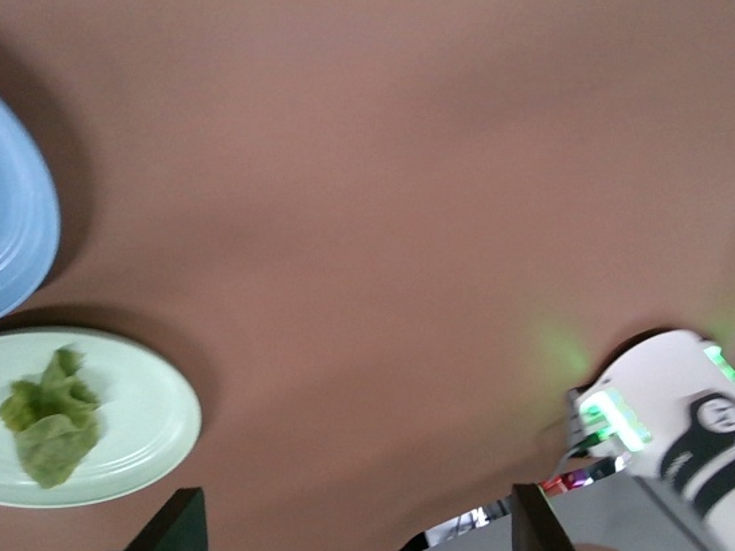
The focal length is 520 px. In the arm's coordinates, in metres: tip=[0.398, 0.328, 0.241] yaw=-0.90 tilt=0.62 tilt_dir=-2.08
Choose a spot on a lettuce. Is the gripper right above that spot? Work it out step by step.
Lettuce: at (50, 414)
Where the gripper would land: (278, 170)
Error right in the image ~ -0.196 m
Error up in the image ~ -0.159 m
Image right, in the arm's axes = (cos(yaw), sin(yaw)) = (cos(-0.90), sin(-0.90)) = (0.622, -0.783)
Image up, in the arm's axes = (-sin(yaw), cos(yaw)) = (0.783, 0.622)
Move = error right * image right + error up * image up = -0.196 * (0.622, -0.783) + (-0.159) * (0.783, 0.622) = (-0.246, 0.055) m
Target = tip + move = (0.398, 0.328) + (-0.246, 0.055) = (0.152, 0.383) m
Length of the move = sqrt((-0.246)**2 + 0.055**2) = 0.252 m
Lined up (within 0.02 m)? 0.252 >= 0.02, so no
